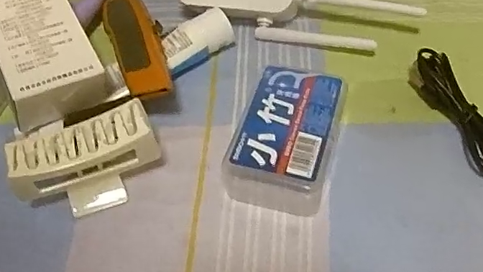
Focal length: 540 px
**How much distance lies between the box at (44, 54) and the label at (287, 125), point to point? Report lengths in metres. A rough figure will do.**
0.15

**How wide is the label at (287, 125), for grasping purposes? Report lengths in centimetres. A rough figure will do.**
5

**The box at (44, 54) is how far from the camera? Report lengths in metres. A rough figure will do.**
0.32

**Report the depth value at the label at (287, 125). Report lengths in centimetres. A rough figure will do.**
29

